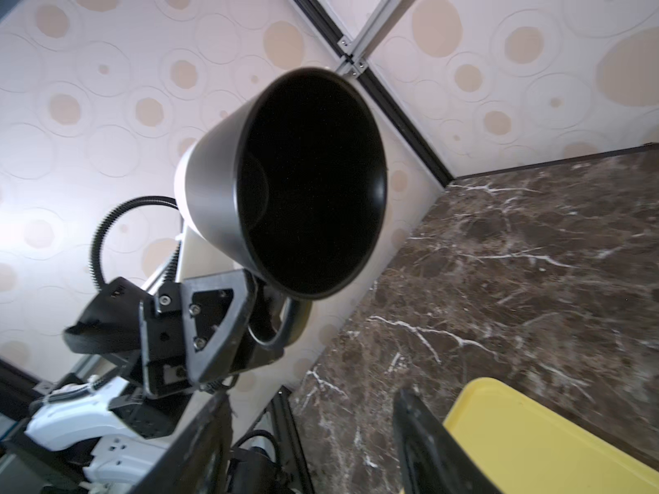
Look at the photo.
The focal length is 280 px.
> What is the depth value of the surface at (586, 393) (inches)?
12.1 in or so.
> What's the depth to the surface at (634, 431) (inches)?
I'd estimate 10.6 in.
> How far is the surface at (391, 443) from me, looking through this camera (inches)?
That's 16.8 in.
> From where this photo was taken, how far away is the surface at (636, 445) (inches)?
That's 10.4 in.
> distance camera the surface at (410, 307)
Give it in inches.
Close to 23.1 in.
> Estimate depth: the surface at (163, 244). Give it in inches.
Approximately 24.5 in.
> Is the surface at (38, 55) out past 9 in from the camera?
yes
